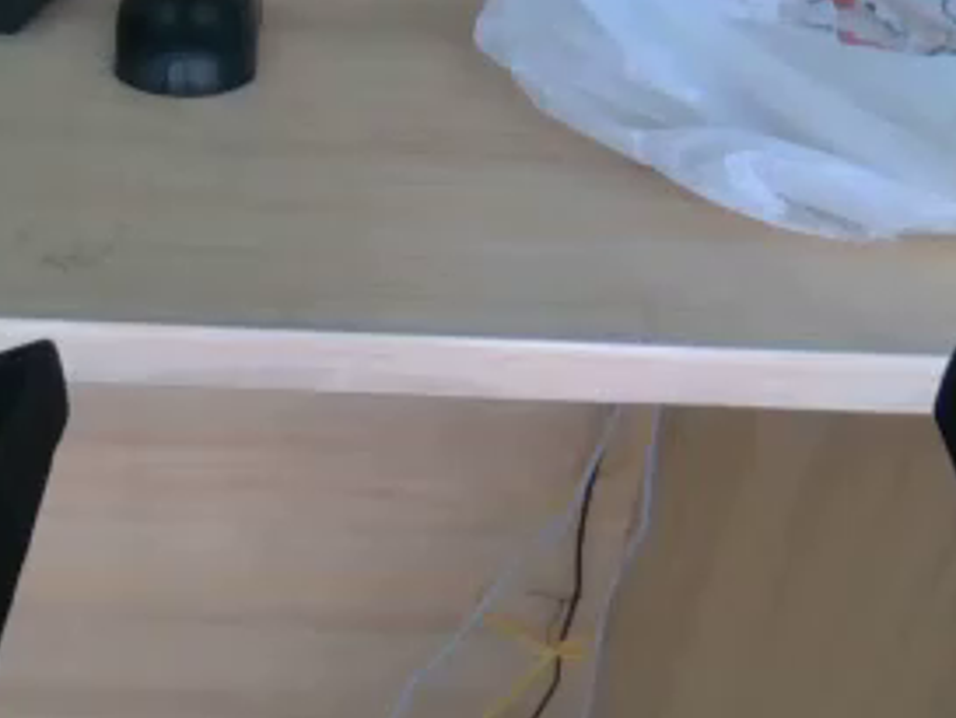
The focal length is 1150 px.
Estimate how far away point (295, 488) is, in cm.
98.4
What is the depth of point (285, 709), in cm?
115.1
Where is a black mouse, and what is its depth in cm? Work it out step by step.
Location: (190, 15)
Edges: (120, 29), (257, 29)
Size in the image = 257 - 120 = 137 px
Actual size ~ 5.0 cm
Distance = focal length * actual size / size in the image = 1150 * 5.0 / 137 = 42.0 cm
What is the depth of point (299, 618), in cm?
107.3
